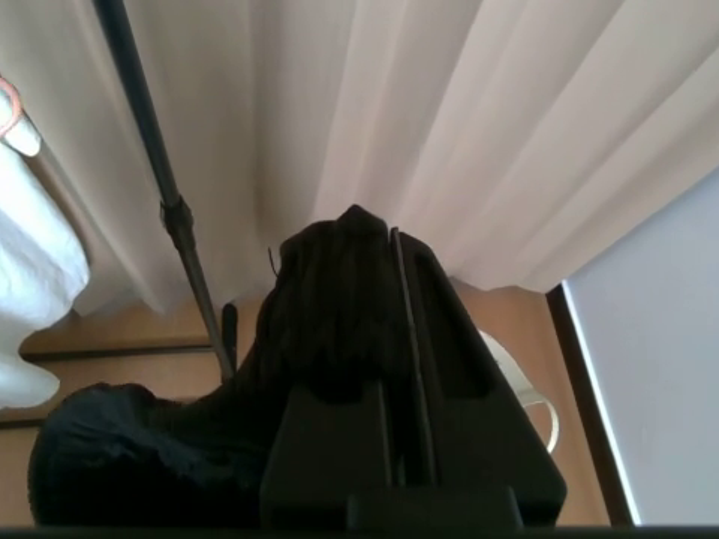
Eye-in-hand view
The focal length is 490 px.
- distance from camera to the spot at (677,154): 924 millimetres
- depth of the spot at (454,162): 871 millimetres
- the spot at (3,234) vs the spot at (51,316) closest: the spot at (3,234)
